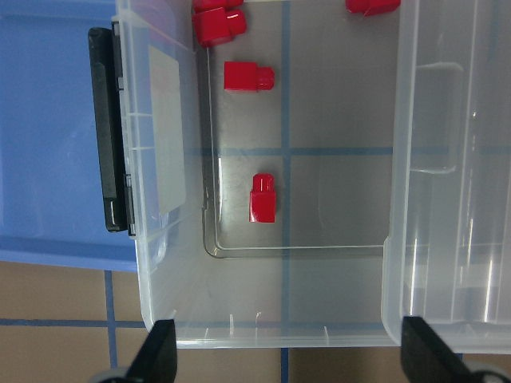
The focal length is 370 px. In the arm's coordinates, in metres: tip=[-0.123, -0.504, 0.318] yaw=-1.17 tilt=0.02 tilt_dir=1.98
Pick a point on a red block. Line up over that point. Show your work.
Red block: at (263, 197)
Spot straight below the gripper: (274, 213)
Offset right in the picture ≈ -0.013 m
Offset up in the picture ≈ 0.020 m
Picture right, in the arm's axes = (cos(yaw), sin(yaw)) = (cos(-1.17), sin(-1.17)) = (0.390, -0.921)
Picture up, in the arm's axes = (-sin(yaw), cos(yaw)) = (0.921, 0.390)
Move = offset right * picture right + offset up * picture up = -0.013 * (0.390, -0.921) + 0.020 * (0.921, 0.390) = (0.013, 0.020) m
New position = tip + move = (-0.123, -0.504) + (0.013, 0.020) = (-0.110, -0.484) m
Length of the move = sqrt(0.013^2 + 0.020^2) = 0.024 m
Lined up before the move (within 0.02 m)? 0.024 >= 0.02, so no
